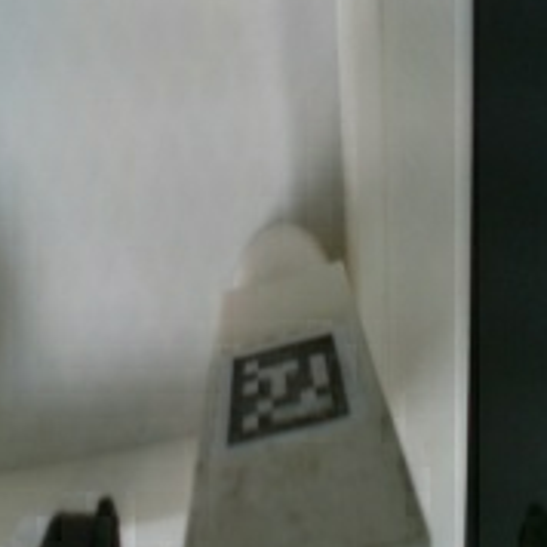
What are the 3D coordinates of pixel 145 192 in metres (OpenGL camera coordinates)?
(-0.036, 0.013, -0.139)

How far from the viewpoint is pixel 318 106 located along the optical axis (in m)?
0.137

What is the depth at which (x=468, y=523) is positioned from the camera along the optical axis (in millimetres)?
162

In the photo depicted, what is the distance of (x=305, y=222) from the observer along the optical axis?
141mm

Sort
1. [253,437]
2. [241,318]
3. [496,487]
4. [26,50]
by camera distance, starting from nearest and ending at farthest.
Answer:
[253,437] → [241,318] → [26,50] → [496,487]

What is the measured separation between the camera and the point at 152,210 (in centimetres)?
14.0

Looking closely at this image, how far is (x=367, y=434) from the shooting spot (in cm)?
7.3

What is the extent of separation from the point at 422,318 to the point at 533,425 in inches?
2.52

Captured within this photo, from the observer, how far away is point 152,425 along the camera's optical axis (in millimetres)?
149

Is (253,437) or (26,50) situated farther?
(26,50)

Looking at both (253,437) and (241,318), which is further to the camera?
(241,318)

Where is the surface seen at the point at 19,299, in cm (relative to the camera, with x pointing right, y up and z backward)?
(-7.3, -0.4, -14.3)

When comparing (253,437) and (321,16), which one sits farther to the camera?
(321,16)

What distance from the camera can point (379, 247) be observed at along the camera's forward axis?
118mm

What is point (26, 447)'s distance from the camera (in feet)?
0.489

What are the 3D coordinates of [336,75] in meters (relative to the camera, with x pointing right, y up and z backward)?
(0.018, 0.031, -0.135)

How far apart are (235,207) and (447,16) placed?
6.3 cm

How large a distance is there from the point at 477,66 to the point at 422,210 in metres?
0.040

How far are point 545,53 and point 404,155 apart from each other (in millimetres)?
56

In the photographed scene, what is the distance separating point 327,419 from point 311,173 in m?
0.069

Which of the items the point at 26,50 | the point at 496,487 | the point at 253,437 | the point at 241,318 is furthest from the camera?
the point at 496,487

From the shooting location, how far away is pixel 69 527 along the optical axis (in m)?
0.077
